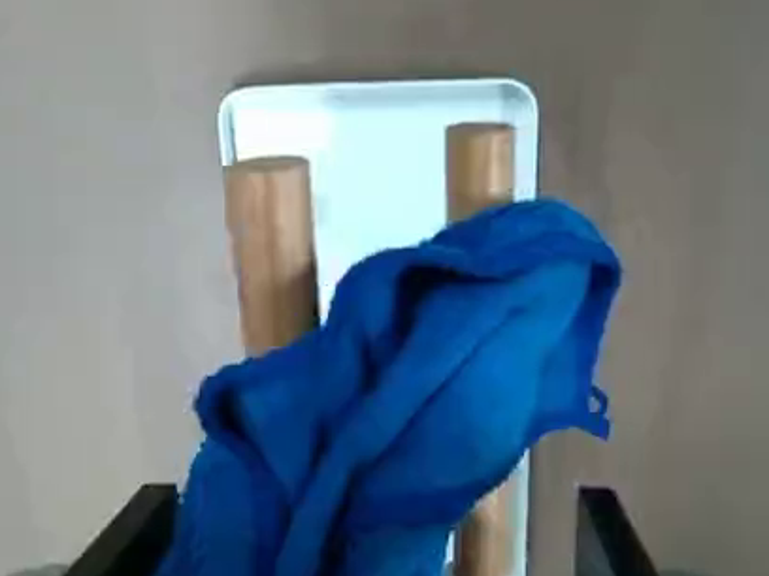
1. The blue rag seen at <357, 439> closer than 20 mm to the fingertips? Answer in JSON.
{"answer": false}
